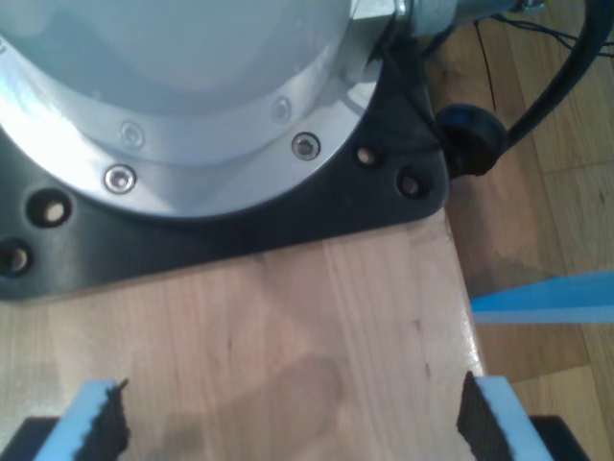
Prompt: Can you see whether point column 139, row 119 or the black plate at column 317, row 215 is farther from the camera?
Response: black plate at column 317, row 215

Prompt: How far apart are the black plate at column 317, row 215 and point column 139, row 119 in real space, point to point? Report lengths in inches.
Response: 2.9

Prompt: How far away from the viewer does point column 480, row 221 sit? Report lengths in inches.
Response: 38.9

Prompt: Estimate the camera's range to point column 436, row 289. Report lengths in inches.
Response: 7.5

